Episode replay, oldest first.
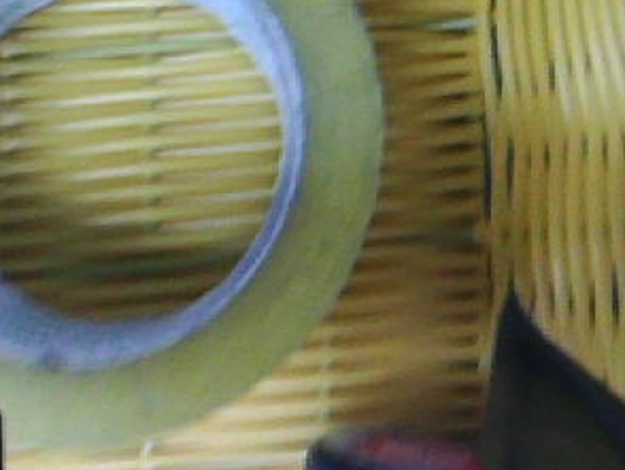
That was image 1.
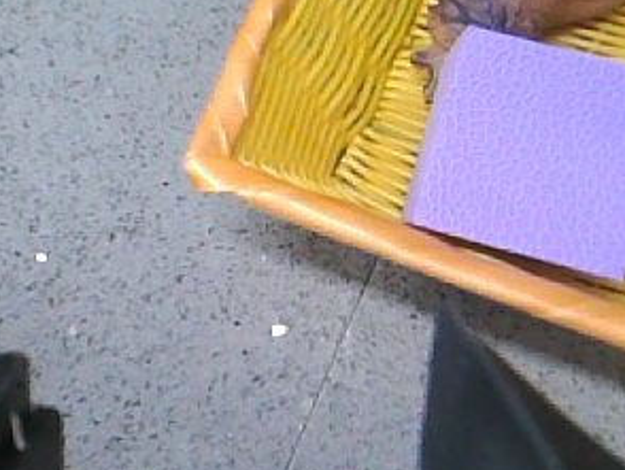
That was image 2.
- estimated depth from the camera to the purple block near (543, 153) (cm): 30.2
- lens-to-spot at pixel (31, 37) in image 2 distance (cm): 40.4
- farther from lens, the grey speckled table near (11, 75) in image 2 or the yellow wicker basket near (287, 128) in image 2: grey speckled table
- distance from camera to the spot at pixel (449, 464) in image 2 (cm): 10.9
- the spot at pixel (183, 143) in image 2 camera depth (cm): 38.6
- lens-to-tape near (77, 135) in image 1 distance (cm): 23.7
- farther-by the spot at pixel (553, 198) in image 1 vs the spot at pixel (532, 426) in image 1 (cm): 11.6
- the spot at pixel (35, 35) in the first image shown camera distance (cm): 23.7
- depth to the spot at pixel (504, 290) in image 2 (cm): 29.3
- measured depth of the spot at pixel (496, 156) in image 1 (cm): 23.6
